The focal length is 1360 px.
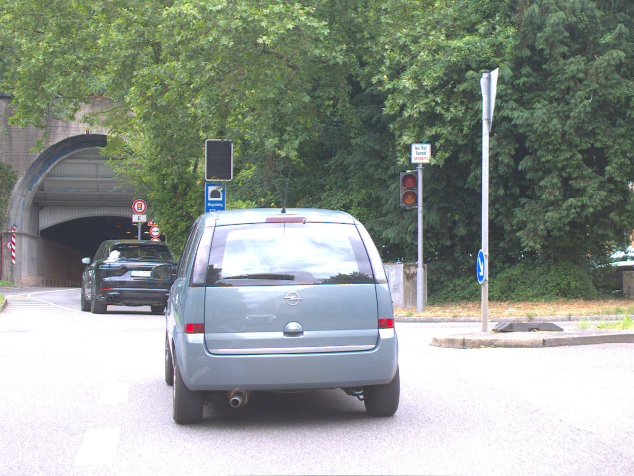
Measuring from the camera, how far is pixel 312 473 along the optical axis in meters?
8.41

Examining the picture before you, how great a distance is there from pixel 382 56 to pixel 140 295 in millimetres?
7601

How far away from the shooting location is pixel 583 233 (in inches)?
1150

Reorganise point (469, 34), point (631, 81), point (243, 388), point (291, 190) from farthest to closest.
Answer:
1. point (291, 190)
2. point (469, 34)
3. point (631, 81)
4. point (243, 388)

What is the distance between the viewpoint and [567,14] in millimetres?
27276

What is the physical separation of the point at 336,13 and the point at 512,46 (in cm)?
421

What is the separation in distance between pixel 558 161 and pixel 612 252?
7.00 metres

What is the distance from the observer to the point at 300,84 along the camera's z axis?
32095mm

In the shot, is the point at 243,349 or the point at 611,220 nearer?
the point at 243,349

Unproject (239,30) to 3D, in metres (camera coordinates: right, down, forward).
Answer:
(-1.68, -4.48, 29.55)

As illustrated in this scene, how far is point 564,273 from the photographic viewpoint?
98.0 ft

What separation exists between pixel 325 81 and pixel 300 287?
26030 mm

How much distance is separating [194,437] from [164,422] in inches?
37.6

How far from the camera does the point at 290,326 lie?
29.8 feet

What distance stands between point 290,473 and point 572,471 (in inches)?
67.9

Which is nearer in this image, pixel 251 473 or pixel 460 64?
pixel 251 473

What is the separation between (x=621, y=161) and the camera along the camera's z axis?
27717 mm

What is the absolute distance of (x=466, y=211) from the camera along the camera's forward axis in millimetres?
30935

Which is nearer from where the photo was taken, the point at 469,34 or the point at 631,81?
the point at 631,81

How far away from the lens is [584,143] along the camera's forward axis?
27300 millimetres

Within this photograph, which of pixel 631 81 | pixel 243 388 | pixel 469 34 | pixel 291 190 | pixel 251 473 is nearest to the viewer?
pixel 251 473

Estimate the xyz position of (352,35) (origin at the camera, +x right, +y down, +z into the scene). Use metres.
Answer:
(0.80, -4.49, 30.28)

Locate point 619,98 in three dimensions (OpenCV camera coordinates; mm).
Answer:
(6032, -2766, 26964)
